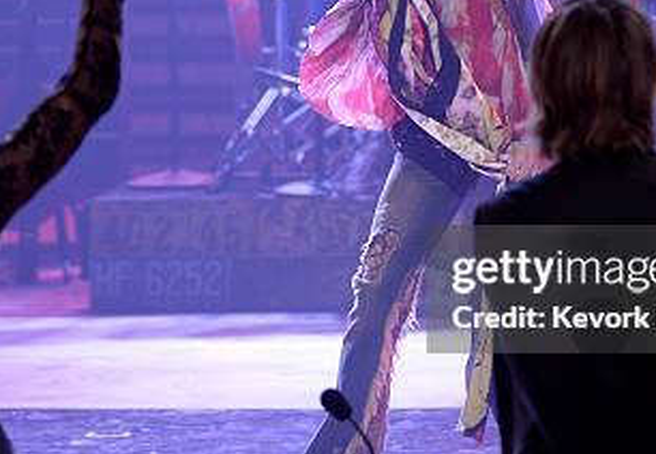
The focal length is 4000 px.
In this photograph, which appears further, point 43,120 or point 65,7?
point 65,7

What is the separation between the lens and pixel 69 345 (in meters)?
18.4

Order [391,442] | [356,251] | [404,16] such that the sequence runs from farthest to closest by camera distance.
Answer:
[356,251] → [391,442] → [404,16]

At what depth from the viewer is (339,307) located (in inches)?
811

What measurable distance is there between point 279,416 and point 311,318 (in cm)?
561

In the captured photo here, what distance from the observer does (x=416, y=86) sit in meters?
10.9

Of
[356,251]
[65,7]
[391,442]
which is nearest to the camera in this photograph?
[391,442]

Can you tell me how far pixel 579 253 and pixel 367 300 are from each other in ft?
14.6

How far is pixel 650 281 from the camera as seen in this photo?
6.68m

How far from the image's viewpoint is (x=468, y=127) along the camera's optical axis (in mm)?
10842

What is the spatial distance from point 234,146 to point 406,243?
1048 centimetres

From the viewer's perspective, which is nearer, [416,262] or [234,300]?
[416,262]

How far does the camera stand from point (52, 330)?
19.4 meters

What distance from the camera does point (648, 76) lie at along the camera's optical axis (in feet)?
21.3

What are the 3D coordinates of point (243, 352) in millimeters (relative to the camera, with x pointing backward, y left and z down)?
(-17875, 378, 559)

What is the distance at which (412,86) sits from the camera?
10870 mm

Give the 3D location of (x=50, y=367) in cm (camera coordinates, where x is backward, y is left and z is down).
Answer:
(-1711, 119, 60)

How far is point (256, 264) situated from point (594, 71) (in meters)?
14.3

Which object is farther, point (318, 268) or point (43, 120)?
point (318, 268)

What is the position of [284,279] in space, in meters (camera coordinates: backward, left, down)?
(-20.70, 0.23, 0.27)

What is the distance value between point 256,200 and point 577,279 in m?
13.9

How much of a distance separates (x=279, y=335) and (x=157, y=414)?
14.1 feet

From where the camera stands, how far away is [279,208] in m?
20.5
